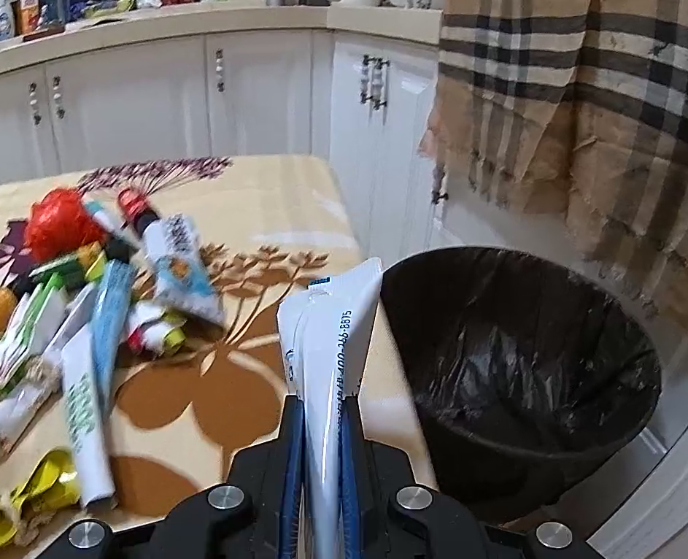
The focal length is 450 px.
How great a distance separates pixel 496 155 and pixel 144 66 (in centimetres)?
92.4

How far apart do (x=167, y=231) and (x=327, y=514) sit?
0.767 ft

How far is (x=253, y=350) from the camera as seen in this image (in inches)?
8.75

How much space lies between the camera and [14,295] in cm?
22.4

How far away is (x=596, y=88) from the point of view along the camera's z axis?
376 mm

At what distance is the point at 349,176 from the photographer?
47.82 inches

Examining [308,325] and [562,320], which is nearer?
[308,325]

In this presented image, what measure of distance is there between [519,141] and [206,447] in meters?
0.484

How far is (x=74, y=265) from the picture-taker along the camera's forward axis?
25.1 cm

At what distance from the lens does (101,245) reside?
0.267m

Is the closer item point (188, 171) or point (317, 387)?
point (317, 387)

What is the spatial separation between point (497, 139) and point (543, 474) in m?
0.417

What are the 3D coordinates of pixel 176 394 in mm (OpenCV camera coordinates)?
(-78, 53, 194)

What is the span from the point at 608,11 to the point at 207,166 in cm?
44.2

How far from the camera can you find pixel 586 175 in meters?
0.416

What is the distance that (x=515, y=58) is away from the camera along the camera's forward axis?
18.53 inches

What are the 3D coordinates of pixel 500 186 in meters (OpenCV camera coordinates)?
(0.203, -0.122, 0.553)

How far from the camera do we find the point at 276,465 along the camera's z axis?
83 mm

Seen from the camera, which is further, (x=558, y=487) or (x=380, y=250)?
(x=380, y=250)

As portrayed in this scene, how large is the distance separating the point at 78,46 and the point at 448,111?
0.916 meters

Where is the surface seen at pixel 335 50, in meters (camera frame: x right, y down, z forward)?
(-0.016, -0.626, 1.120)

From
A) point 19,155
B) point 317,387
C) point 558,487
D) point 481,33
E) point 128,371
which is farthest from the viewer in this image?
point 19,155

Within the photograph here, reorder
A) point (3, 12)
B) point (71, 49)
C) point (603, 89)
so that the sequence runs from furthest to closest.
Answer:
point (3, 12) → point (71, 49) → point (603, 89)
